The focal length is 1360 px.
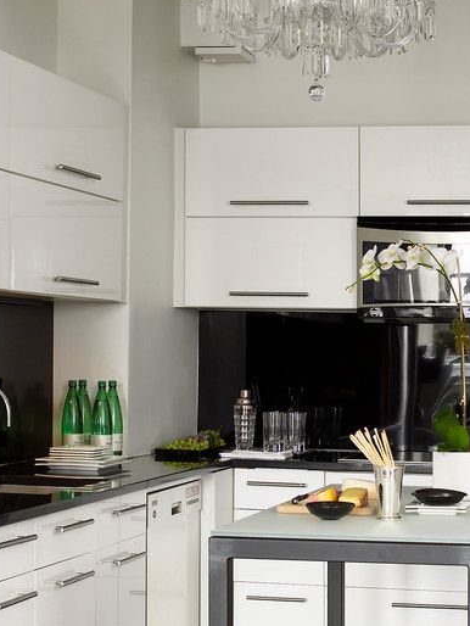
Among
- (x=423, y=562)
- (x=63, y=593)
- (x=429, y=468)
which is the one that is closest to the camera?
(x=423, y=562)

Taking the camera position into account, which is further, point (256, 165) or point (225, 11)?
point (256, 165)

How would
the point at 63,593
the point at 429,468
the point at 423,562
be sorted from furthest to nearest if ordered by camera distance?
the point at 429,468 > the point at 63,593 > the point at 423,562

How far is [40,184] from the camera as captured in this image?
182 inches

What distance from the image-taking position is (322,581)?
5308 millimetres

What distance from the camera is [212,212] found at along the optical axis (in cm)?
589

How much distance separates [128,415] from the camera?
213 inches

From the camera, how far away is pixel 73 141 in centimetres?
487

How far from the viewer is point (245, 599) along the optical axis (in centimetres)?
542

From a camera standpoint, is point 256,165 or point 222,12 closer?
point 222,12

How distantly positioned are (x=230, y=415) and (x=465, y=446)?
214 centimetres

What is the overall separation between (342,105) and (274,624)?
235cm

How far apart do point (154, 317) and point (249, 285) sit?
45 cm

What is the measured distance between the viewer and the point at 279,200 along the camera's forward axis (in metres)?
5.79

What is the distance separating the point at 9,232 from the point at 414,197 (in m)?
1.95

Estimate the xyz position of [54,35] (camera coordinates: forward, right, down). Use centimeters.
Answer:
(548, -72, -110)

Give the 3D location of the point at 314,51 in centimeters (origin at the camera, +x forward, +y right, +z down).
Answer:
(397, 23, -76)

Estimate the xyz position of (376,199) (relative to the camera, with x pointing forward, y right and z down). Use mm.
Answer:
(5699, 597, -478)

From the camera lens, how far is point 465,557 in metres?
3.25

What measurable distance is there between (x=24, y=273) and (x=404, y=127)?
1.93 m

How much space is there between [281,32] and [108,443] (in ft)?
6.44

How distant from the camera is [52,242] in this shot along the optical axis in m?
4.73
